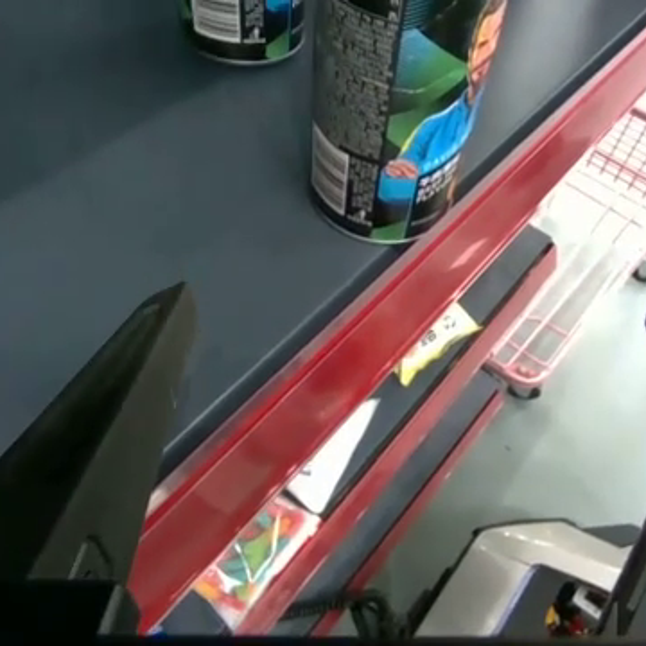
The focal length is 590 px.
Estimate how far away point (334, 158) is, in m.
0.232
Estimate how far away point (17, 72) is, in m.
0.297
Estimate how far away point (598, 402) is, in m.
1.353
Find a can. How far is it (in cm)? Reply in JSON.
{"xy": [404, 51], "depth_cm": 18.4}
